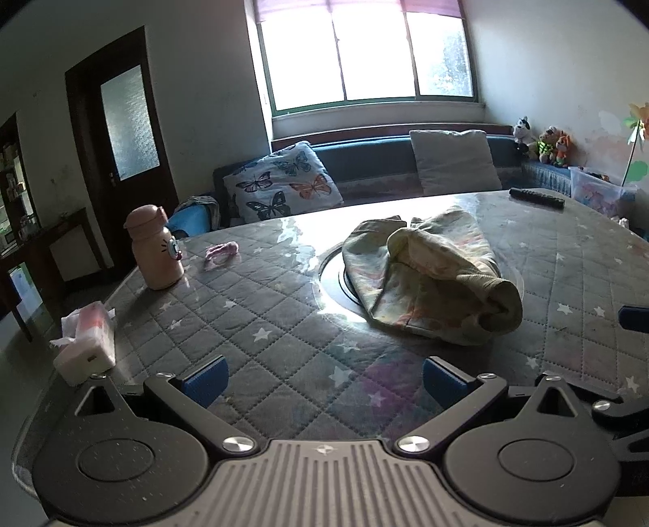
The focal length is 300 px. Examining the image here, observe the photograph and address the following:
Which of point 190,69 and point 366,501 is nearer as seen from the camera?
point 366,501

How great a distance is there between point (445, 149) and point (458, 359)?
189.3 cm

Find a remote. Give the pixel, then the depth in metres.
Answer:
(536, 198), 0.627 metres

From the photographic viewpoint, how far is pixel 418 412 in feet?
0.755

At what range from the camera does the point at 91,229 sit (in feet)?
6.651

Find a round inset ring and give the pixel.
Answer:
(331, 270)

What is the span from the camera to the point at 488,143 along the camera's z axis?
1787 mm

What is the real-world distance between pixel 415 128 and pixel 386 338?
241.7cm

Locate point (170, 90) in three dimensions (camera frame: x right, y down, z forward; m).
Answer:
(-1.118, -1.386, 1.595)

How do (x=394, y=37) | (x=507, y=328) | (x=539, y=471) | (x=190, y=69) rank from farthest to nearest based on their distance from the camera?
(x=394, y=37) → (x=190, y=69) → (x=507, y=328) → (x=539, y=471)

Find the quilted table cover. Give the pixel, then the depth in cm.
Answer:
(260,308), 40.1 cm

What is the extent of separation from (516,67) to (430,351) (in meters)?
2.700

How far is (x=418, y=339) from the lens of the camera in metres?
0.306

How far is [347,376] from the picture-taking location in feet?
0.914

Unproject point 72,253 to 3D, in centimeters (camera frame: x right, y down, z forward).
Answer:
(-241.5, -29.6, 208.7)

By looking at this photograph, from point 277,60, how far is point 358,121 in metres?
0.969

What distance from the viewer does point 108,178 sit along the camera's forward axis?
6.729 feet

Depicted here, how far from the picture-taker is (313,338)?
0.334 metres

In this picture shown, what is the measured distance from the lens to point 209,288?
47.4 centimetres

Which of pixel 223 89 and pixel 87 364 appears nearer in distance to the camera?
pixel 87 364
